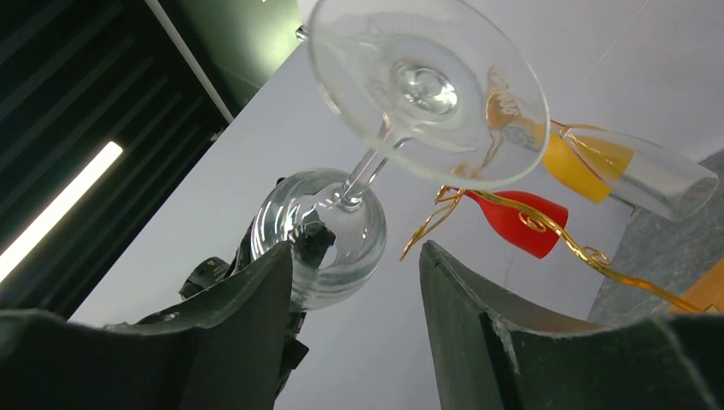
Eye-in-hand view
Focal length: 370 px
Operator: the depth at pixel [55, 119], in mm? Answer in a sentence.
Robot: Measured from the camera, pixel [55, 119] is 1824 mm away.
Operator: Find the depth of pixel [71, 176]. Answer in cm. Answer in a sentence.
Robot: The estimated depth of pixel [71, 176] from the camera is 201.8 cm.
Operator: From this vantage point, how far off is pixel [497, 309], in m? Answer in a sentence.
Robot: Pixel [497, 309] sits 0.079 m from the camera.
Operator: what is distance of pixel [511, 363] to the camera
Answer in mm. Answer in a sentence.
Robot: In camera coordinates, pixel [511, 363] has a depth of 63 mm.
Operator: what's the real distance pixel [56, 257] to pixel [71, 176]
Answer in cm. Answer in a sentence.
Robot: Pixel [71, 176] lies at a distance from pixel [56, 257] of about 52.3 cm.
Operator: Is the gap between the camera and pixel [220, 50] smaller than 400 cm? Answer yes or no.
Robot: Yes.
